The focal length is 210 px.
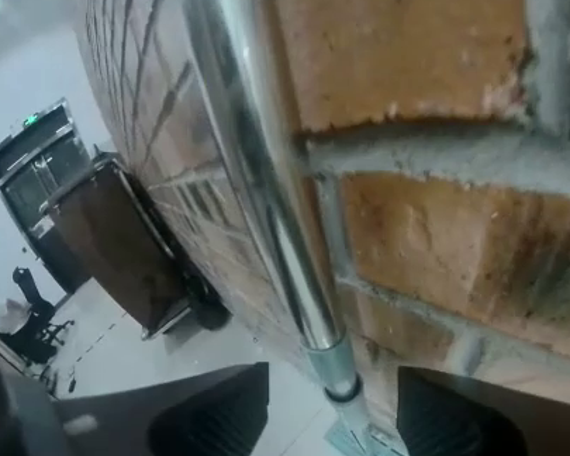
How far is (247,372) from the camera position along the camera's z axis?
0.075 meters

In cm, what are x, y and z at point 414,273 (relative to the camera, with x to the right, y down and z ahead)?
(4.6, 1.6, 6.5)

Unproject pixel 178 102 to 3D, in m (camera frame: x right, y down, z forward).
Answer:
(-0.079, -0.091, 0.144)

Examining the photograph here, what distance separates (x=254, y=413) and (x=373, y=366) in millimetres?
125

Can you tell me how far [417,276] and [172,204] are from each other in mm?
521

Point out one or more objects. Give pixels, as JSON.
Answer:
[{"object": "brick wall", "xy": [517, 54]}, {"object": "mop", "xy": [256, 124]}]

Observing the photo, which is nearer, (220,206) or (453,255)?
(453,255)

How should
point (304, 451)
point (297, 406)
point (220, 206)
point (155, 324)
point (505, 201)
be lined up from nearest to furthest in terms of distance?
point (505, 201), point (220, 206), point (304, 451), point (297, 406), point (155, 324)

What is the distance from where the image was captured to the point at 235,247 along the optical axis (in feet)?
0.781

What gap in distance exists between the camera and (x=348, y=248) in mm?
89

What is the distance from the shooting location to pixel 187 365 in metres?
1.076

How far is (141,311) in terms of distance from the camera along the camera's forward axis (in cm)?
108.5

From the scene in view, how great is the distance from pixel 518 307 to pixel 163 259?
1433 mm

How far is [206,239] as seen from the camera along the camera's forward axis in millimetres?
379

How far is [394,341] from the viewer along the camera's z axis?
0.099 m

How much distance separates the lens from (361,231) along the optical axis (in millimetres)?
77

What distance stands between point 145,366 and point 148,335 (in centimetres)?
29.3

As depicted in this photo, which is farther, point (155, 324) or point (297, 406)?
point (155, 324)
